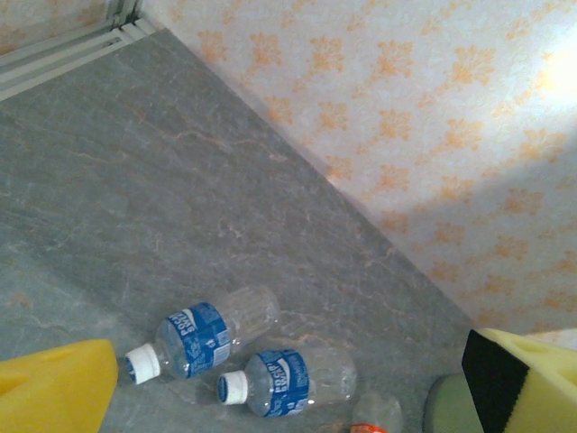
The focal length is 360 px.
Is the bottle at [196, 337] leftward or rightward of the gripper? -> From what I can see, left.
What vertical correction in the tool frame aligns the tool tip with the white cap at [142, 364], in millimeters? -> Roughly 182 mm down.
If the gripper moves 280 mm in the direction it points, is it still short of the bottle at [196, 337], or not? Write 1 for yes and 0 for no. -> 0
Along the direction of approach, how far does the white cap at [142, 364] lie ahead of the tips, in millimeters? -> That'd be 154 mm.
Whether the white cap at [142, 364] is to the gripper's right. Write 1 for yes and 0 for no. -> 0
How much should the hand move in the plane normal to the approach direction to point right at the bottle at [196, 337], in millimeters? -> Shift 86 mm left and 174 mm down.
